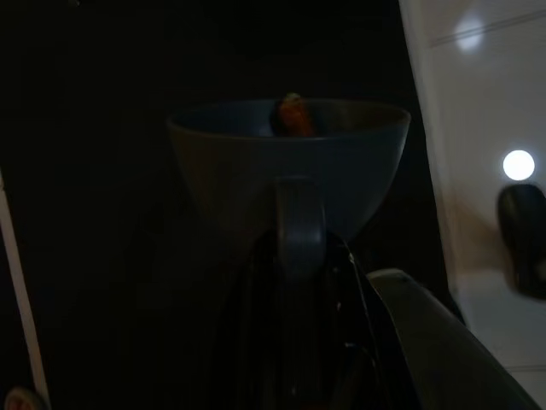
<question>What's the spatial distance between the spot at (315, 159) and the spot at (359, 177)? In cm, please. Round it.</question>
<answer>2 centimeters.</answer>
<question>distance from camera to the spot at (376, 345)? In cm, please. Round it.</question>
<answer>7 centimeters.</answer>
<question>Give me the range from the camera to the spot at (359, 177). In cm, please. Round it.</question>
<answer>12 centimeters.</answer>
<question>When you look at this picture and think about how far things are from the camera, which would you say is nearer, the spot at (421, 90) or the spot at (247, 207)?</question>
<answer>The spot at (247, 207).</answer>
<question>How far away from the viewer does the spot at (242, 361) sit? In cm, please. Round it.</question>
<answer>7 centimeters.</answer>
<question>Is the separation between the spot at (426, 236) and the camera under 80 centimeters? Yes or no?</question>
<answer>Yes.</answer>
